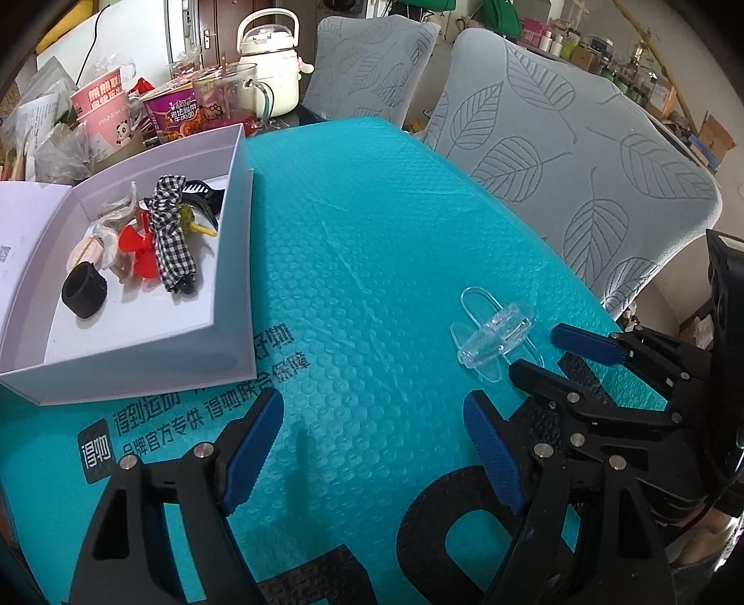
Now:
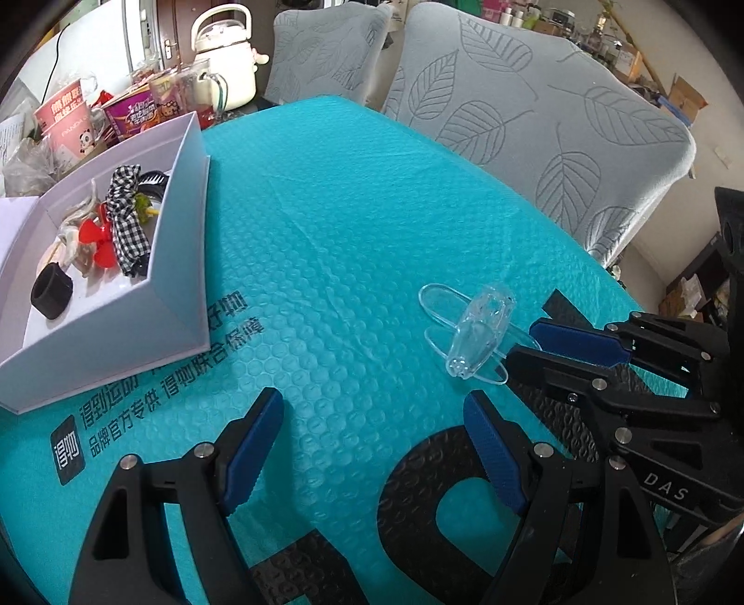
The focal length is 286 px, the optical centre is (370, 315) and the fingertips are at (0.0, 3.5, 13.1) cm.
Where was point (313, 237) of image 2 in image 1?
[357, 276]
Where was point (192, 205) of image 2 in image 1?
[238, 225]
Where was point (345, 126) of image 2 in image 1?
[388, 154]
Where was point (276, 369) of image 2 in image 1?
[320, 404]
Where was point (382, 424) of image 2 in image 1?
[410, 460]
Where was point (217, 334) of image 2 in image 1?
[263, 364]
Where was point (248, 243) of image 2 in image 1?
[295, 274]
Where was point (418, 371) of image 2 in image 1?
[445, 415]
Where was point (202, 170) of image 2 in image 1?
[247, 185]
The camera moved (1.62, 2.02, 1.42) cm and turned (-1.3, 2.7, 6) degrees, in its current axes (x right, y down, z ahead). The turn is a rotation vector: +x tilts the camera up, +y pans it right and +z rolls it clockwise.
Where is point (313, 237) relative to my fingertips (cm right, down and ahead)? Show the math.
Same point in image 1: (357, 276)
Lens distortion: too large to triangulate
Depth by eye ≈ 17.2 cm
Right of the camera ≈ -3.6 cm
Down from the camera ≈ -4.9 cm
Offset = (right, down, depth) − fingertips = (-3.6, -4.9, 17.2) − (0.0, 3.5, 13.1) = (-3.6, -8.4, 4.1) cm
Between the fingers? no
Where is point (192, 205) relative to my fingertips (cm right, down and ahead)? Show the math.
Same point in image 1: (238, 225)
Lens distortion: too large to triangulate
Depth by eye ≈ 14.8 cm
Right of the camera ≈ -11.4 cm
Down from the camera ≈ -7.0 cm
Offset = (right, down, depth) − fingertips = (-11.4, -7.0, 14.8) − (0.0, 3.5, 13.1) = (-11.4, -10.5, 1.7) cm
Between the fingers? no
